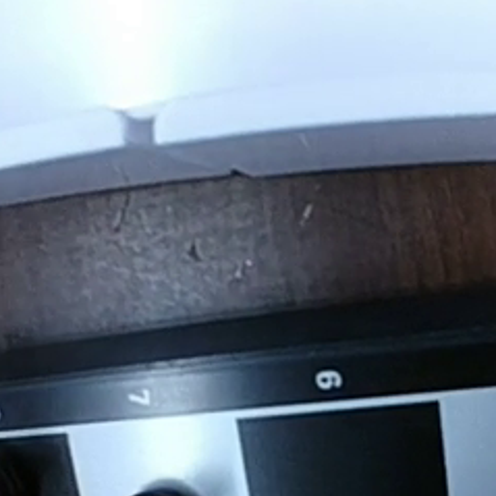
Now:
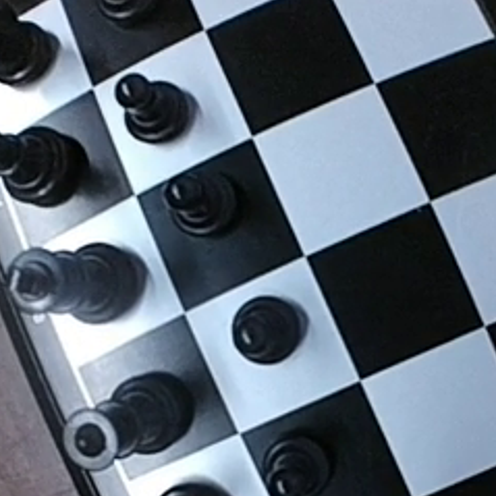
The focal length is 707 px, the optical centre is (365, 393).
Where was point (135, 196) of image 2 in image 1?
out of view
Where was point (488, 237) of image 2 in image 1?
out of view
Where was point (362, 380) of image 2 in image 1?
out of view
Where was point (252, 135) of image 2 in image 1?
out of view
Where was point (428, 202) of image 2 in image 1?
out of view
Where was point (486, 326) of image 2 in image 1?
out of view
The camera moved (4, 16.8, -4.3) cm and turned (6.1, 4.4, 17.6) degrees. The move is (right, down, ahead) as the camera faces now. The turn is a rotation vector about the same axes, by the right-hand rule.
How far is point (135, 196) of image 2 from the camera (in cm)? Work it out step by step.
Same point in image 1: out of view, so can't triangulate
Depth by eye ~ 15.9 cm
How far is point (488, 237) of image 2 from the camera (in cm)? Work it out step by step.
Same point in image 1: out of view, so can't triangulate
Depth by eye ~ 15.8 cm
